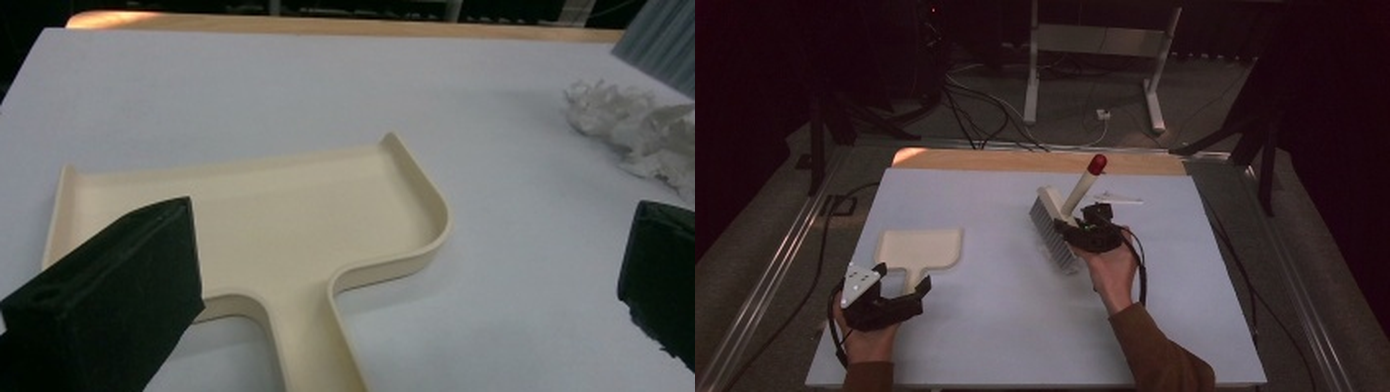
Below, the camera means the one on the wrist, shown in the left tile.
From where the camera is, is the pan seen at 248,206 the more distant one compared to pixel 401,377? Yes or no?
yes
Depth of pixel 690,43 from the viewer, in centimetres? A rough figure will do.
24 cm
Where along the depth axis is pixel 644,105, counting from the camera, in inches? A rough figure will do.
14 in
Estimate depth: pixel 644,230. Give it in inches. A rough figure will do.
3 in
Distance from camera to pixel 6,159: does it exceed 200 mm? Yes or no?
yes
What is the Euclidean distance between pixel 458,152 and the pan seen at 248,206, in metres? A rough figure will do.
0.14 m
